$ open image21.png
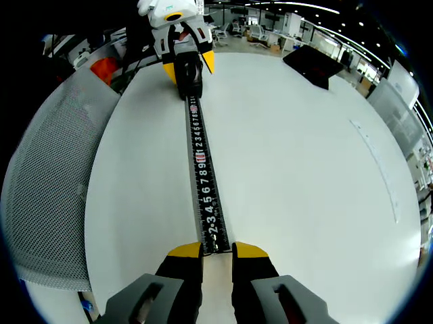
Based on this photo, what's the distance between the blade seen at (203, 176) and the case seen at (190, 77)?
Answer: 18.3 cm
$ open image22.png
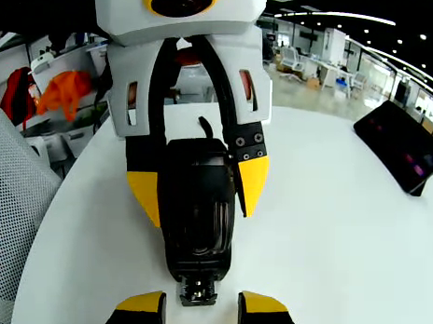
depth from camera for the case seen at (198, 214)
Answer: 10.2 cm
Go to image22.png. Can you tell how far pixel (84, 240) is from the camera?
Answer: 15.4 cm
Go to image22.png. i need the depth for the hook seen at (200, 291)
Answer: 11.3 cm
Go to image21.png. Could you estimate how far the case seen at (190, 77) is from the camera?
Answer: 21.0 cm
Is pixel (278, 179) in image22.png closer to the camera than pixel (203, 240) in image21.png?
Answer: No
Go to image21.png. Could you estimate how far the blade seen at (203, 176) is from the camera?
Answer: 15.7 cm
